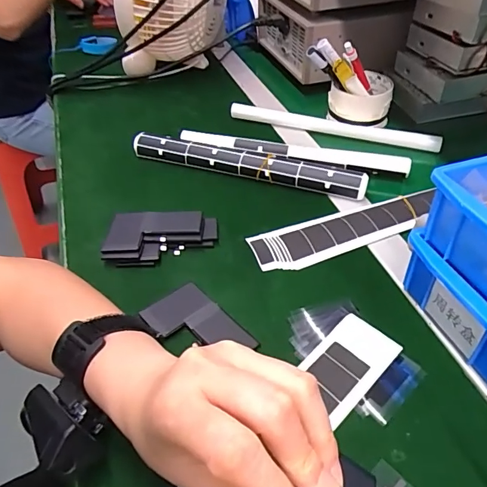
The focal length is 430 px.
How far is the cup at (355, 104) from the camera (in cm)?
61.3
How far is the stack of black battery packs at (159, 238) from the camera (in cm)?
43.8
